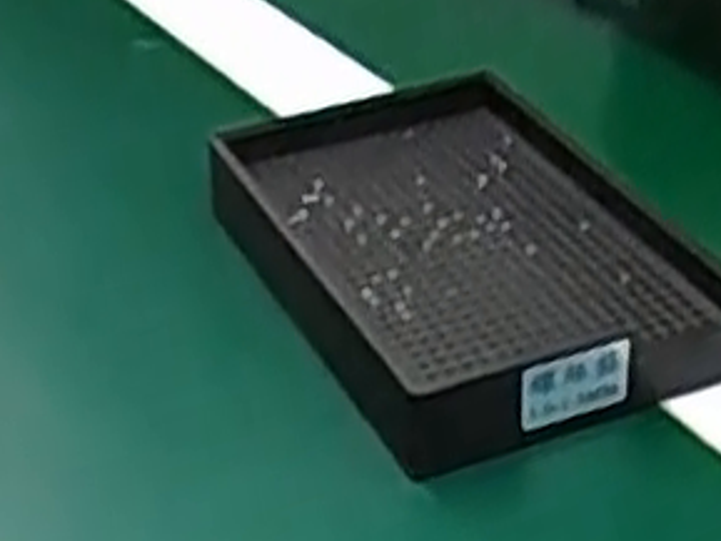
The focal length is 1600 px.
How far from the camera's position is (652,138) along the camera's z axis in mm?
1404

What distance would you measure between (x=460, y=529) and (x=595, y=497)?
1.24 inches

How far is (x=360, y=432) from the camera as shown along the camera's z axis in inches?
14.56

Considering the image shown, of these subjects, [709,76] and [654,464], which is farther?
[709,76]

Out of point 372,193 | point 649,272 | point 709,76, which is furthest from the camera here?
point 709,76

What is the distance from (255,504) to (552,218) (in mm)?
114

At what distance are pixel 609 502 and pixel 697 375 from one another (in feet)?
0.140

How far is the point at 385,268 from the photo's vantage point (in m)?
0.407

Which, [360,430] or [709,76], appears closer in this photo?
[360,430]

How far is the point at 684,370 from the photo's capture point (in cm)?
37.3

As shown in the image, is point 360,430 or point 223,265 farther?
point 223,265

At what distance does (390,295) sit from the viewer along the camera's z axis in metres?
0.394

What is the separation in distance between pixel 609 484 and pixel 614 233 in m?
0.082

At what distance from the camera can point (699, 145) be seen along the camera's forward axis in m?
1.430

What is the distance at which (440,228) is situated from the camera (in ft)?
1.378

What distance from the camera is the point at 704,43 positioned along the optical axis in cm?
137.9

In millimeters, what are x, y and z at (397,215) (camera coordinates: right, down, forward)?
(10, -14, 424)

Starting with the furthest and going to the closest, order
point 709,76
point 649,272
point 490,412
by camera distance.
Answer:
point 709,76 → point 649,272 → point 490,412

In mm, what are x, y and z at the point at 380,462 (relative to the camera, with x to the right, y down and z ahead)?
(5, 44, 363)

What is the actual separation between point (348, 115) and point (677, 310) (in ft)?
0.418

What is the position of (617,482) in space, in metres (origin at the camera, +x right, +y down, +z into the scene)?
(0.058, 0.048, 0.358)

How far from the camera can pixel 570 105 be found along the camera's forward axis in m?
1.395
